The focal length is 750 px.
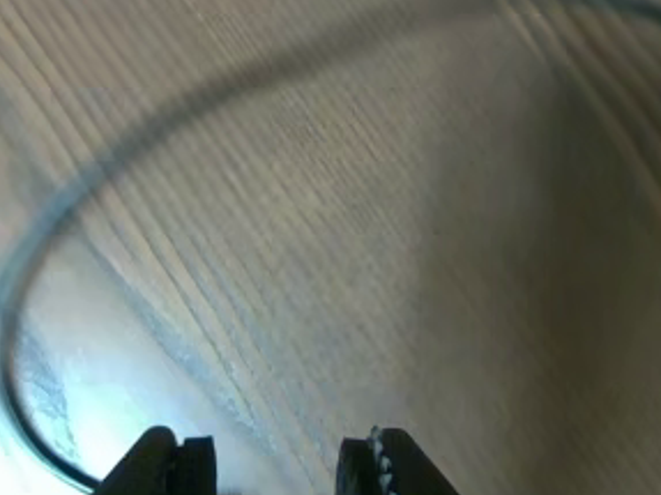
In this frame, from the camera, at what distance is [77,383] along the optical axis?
0.929 ft

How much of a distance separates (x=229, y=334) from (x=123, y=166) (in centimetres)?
7.9

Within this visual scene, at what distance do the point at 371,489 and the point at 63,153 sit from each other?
0.237m

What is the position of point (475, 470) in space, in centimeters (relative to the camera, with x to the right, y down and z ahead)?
(5.4, 8.4, 29.3)

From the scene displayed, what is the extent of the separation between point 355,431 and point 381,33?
16.1 cm

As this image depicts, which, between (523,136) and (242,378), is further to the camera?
(523,136)

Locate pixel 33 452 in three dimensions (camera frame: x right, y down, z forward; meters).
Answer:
(-0.113, 0.077, 0.279)

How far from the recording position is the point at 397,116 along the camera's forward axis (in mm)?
306

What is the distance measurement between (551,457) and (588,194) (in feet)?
0.342

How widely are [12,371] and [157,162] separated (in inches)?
3.88

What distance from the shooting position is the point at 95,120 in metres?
0.295

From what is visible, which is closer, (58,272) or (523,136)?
(58,272)

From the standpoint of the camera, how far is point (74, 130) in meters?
0.294

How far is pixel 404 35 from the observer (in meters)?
0.311

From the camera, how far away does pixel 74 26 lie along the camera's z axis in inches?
11.77

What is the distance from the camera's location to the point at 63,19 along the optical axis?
0.299m

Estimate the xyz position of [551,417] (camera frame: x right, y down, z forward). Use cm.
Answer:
(8.4, 6.5, 29.8)

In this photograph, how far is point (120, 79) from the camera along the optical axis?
29.8cm

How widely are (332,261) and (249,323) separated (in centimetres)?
4.1

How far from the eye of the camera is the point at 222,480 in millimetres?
284
